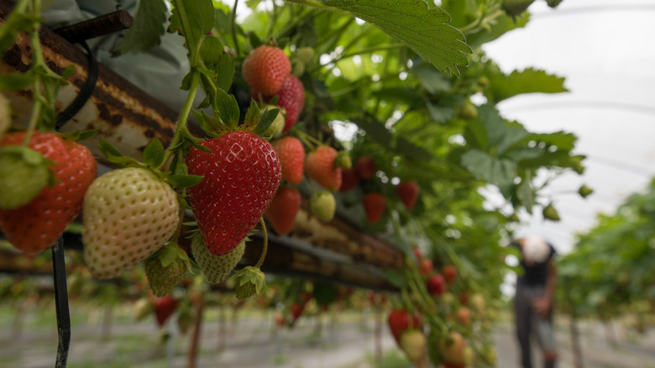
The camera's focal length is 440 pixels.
what is distance between the strawberry located at (232, 187) and the green stem located at (183, 118)
In millimetres, please. Tell me briefly.
30 millimeters
what is distance between the white unripe strawberry located at (126, 219) and the green unripe strawberry located at (166, 269)
In millimetres, please. Tell me briefly.
30 millimeters
what is distance between the spot at pixel (123, 221) and the spot at pixel (409, 26)
In millimetres, please. Tell me briefly.
135 millimeters
what is distance between the spot at pixel (203, 6) and the spot at pixel (448, 42)
In millimetres, please. Tell me briefly.
102 millimeters
Give me the range from the camera to the spot at pixel (409, 26). In millimetres, please. Tell me briefly.
185 millimeters, roughly.
What's the camera's distance to the white unripe strawberry located at (126, 219) (millimetres)? Tell me briefly.
Roughly 135 millimeters from the viewpoint.
